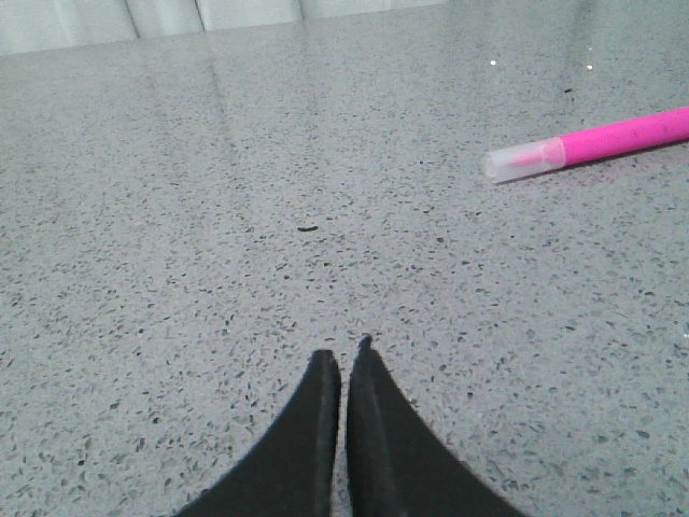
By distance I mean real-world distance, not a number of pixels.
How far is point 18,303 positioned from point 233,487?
0.20 metres

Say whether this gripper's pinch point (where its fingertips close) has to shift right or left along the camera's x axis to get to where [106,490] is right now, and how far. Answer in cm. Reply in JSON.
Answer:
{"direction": "left", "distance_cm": 6.7}

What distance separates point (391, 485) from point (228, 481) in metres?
0.02

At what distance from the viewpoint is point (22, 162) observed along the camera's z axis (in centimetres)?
35.1

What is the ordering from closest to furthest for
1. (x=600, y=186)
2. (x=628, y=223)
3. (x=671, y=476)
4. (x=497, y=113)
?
(x=671, y=476) → (x=628, y=223) → (x=600, y=186) → (x=497, y=113)

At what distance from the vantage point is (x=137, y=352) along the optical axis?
192 mm

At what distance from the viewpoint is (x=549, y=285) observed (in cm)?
19.5

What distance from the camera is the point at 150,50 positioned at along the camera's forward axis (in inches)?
21.52

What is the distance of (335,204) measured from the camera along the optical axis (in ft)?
0.85

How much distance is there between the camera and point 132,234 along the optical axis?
10.22 inches

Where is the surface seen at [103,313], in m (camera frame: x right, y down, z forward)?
(-0.096, 0.031, 0.213)

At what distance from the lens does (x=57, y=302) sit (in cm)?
22.3

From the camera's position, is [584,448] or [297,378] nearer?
[584,448]

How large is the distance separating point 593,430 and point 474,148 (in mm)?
175

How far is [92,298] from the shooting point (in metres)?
0.22

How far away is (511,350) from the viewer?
6.79 inches

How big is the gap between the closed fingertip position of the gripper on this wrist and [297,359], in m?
0.07

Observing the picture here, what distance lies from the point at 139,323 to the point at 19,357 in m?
0.04

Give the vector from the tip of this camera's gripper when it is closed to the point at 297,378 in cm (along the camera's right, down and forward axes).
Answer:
(-1.5, 1.3, 5.8)

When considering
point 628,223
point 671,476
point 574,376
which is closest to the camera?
point 671,476

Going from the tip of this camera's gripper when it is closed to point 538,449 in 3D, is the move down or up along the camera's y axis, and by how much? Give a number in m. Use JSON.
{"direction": "down", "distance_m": 0.024}

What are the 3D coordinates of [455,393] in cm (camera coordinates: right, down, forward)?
(3.4, 4.8, 16.2)

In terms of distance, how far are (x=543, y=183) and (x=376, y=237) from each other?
0.09 meters

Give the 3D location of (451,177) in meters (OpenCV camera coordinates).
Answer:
(0.054, -0.030, 0.268)

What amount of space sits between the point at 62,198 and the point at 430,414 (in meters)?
0.24

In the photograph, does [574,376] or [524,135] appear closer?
[574,376]

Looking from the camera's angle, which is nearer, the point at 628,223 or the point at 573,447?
the point at 573,447
